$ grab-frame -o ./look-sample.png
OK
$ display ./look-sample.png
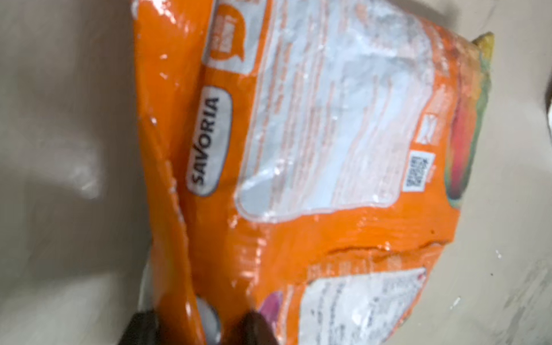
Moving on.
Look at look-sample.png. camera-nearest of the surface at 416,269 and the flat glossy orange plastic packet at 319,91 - The flat glossy orange plastic packet at 319,91
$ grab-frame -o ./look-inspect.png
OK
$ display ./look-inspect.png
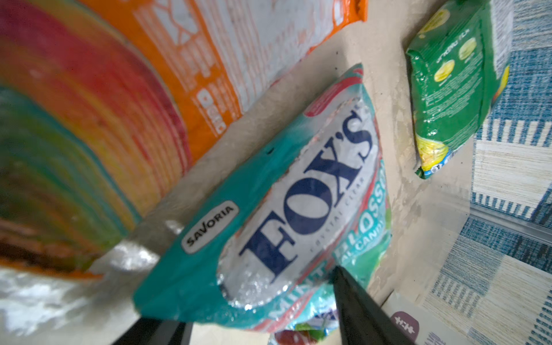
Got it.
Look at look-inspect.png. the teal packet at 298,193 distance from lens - 3 in
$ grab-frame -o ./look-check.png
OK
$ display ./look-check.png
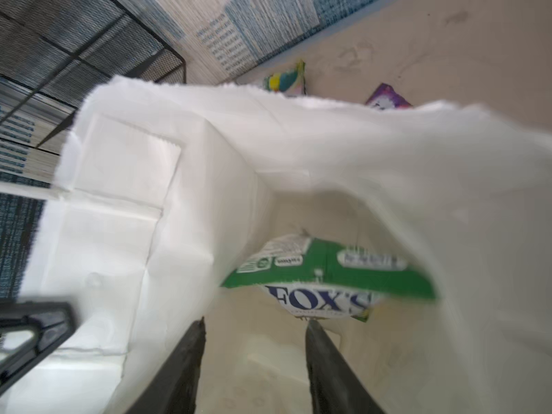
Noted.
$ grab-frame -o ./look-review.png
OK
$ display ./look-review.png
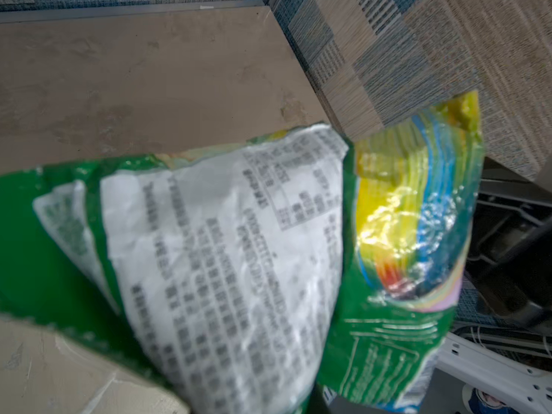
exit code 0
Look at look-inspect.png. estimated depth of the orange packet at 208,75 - 2 in
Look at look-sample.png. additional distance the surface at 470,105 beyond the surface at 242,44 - 3 in
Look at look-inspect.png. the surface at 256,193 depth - 3 in
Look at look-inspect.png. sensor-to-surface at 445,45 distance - 5 in
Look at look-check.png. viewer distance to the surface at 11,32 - 14 in
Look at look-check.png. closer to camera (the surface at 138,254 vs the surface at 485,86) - The surface at 138,254
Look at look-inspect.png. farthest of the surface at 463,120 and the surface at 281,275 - The surface at 463,120
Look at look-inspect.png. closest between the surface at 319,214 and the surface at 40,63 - The surface at 40,63
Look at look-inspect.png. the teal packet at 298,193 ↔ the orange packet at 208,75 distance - 2 in
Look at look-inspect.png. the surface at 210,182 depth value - 4 in
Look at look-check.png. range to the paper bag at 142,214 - 5 in
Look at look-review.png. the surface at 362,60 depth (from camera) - 24 in
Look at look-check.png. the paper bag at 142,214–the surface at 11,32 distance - 21 in
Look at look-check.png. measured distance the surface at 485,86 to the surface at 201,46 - 17 in
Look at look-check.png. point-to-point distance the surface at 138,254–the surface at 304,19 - 18 in
